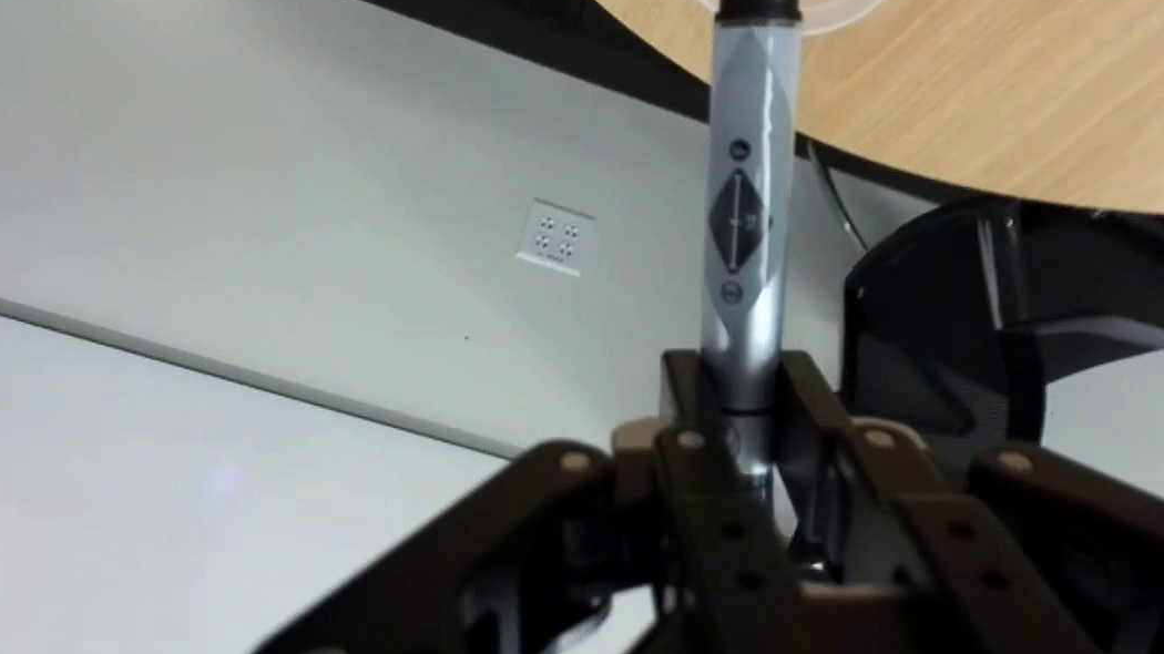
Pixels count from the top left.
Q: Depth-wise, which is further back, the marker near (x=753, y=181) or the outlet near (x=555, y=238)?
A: outlet
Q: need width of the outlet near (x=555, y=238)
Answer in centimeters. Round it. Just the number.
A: 12
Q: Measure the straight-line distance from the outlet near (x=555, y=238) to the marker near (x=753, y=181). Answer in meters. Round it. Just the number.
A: 1.25
